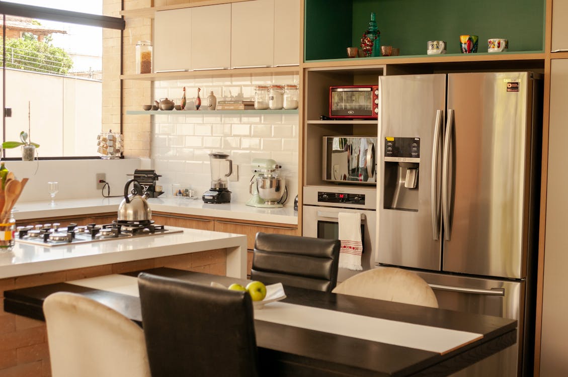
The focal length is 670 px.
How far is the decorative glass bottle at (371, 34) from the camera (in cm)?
468.0
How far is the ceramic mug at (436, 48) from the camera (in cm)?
416.4
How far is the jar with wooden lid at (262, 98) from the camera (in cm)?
518.0
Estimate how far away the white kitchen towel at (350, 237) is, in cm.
431.6
